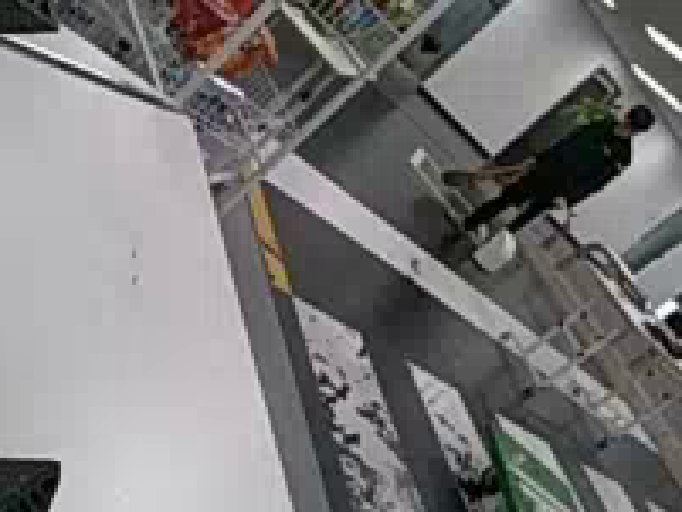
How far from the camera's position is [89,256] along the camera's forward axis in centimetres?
63.7

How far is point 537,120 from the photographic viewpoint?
7.91m

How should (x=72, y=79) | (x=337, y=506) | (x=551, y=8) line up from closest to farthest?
(x=72, y=79), (x=337, y=506), (x=551, y=8)

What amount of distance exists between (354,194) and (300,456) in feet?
8.29

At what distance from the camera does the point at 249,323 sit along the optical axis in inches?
93.77

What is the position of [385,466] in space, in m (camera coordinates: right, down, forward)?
(0.143, 0.687, 2.424)

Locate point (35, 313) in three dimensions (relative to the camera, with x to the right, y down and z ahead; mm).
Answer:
(-225, 42, 538)

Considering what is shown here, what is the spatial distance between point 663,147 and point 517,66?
5.716 ft

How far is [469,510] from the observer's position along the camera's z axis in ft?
8.92

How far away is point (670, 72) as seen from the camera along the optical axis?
25.047 ft

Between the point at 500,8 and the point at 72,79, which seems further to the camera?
the point at 500,8

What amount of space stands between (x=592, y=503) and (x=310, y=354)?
2.26 m

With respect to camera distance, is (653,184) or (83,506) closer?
(83,506)

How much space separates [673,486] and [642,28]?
4.62 meters

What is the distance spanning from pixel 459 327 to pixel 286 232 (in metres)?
1.53

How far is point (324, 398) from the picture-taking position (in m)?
2.41

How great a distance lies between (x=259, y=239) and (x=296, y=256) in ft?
0.82

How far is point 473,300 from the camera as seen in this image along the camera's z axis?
16.264 feet

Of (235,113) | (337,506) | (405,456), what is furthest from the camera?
(405,456)

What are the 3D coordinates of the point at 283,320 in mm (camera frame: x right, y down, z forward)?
(-203, 224, 2580)

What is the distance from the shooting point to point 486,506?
2.86 meters

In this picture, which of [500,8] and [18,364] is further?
[500,8]

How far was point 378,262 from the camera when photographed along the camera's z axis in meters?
3.88
